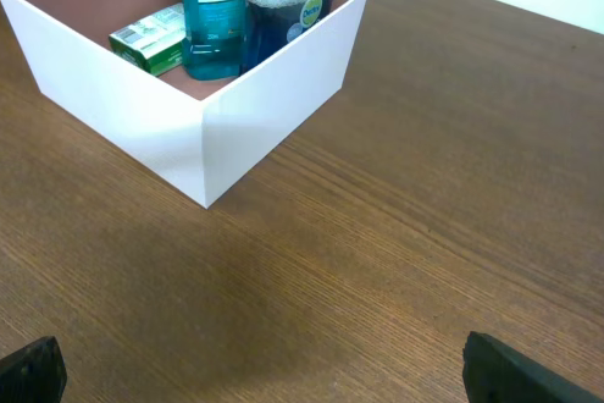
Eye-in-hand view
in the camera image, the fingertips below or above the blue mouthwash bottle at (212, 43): Below
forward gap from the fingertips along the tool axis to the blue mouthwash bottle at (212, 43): 29.5 centimeters
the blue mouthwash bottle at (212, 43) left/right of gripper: Left
